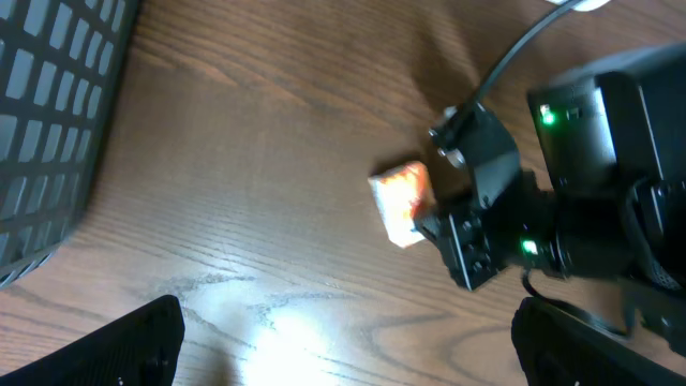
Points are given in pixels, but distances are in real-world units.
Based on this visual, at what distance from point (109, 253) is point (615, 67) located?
41.5cm

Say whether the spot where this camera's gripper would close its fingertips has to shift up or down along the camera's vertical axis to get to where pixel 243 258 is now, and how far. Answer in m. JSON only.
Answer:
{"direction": "down", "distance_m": 0.033}

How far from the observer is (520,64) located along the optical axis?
1.271ft

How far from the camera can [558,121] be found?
181mm

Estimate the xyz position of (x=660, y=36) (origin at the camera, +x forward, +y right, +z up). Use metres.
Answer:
(0.411, 0.375, 0.186)

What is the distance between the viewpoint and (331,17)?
0.35 meters

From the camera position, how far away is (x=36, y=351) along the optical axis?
33.3 cm

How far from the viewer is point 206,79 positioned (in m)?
0.34

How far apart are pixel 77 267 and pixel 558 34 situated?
1.853 feet

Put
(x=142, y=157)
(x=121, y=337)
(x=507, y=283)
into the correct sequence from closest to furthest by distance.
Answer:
1. (x=121, y=337)
2. (x=142, y=157)
3. (x=507, y=283)

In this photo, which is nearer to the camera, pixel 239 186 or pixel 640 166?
pixel 640 166

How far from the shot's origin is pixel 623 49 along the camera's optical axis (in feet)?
1.33

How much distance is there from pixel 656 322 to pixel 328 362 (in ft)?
0.97

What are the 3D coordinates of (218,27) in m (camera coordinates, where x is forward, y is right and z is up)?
(0.339, -0.125, 0.163)

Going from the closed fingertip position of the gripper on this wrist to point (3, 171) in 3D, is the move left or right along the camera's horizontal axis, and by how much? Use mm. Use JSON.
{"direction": "left", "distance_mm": 192}

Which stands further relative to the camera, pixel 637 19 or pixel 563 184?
pixel 637 19

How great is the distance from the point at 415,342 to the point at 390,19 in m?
0.35

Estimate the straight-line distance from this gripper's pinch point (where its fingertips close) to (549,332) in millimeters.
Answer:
51

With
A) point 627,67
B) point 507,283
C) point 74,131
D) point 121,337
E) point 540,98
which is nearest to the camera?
point 121,337

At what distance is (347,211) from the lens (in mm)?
369

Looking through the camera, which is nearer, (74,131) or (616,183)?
(616,183)

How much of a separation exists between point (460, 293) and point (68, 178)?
39.1 centimetres

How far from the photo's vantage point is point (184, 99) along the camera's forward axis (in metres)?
0.34

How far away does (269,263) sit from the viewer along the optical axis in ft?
1.18

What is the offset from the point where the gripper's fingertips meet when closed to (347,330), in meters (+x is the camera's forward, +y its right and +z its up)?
(0.282, 0.004, -0.115)

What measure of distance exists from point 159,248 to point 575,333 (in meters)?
0.36

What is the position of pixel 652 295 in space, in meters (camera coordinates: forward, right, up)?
(0.161, 0.143, -0.047)
